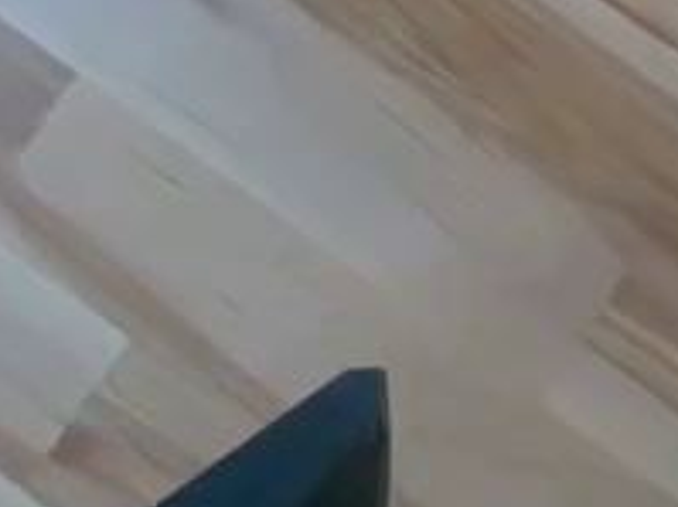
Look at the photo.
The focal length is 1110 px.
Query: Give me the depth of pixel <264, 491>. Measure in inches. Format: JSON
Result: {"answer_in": 3.2}
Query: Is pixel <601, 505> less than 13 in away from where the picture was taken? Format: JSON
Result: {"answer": true}
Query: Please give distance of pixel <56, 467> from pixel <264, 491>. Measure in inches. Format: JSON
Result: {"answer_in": 8.3}
